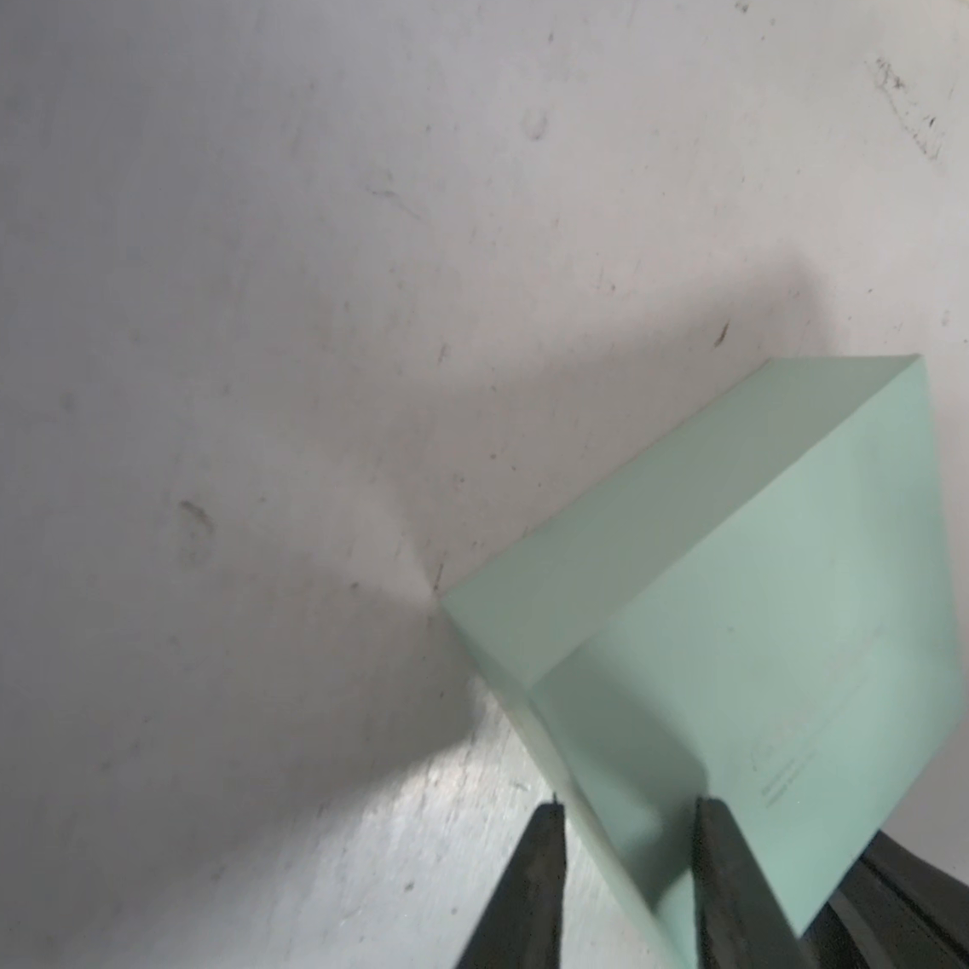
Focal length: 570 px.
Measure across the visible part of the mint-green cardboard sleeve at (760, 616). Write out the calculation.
Physical size ~ 9.4 cm
Edges: (643, 452), (895, 805)
Size in pixels = sqrt((895 - 643)**2 + (805 - 452)**2) = 434 px
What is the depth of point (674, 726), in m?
0.088
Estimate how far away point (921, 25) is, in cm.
15.2
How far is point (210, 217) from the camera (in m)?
0.075
